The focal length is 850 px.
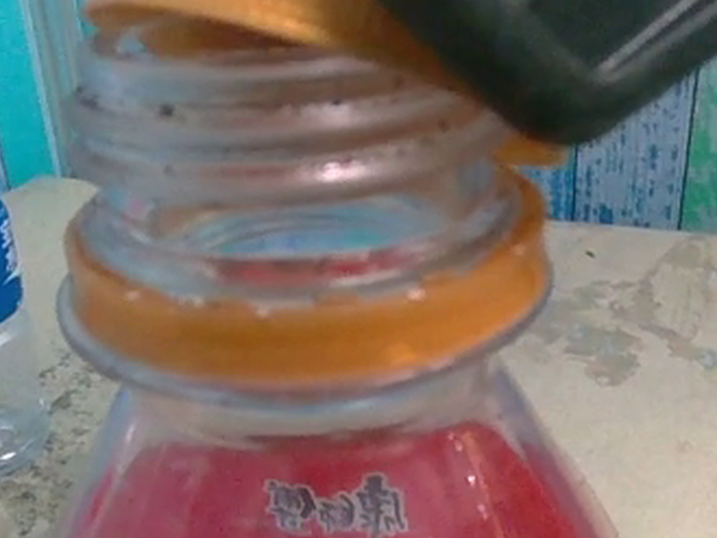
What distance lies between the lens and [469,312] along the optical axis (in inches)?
2.61

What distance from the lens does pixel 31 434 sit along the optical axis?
15.07 inches

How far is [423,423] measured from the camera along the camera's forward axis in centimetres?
6.7

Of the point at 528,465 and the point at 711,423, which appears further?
the point at 711,423

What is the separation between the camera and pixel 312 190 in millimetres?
63

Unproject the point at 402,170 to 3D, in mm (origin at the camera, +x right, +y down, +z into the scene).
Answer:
(3, -7, 63)

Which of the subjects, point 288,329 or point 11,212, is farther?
point 11,212

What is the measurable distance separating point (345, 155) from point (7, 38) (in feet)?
2.614

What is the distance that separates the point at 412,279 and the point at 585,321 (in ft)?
1.439

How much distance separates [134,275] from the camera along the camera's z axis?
67 mm

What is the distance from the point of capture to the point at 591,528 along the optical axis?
0.075 m

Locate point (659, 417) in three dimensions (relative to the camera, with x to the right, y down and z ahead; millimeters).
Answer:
(139, 69, 393)

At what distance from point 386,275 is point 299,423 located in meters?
0.013

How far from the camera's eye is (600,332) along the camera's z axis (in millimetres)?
473

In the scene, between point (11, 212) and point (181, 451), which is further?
point (11, 212)

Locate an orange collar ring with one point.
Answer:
(295,312)

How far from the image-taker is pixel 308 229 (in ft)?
0.209
